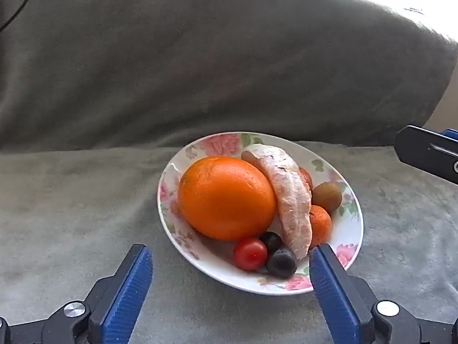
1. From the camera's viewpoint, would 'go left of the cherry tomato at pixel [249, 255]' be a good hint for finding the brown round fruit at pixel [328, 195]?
no
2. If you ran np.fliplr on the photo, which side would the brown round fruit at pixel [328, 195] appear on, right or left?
left
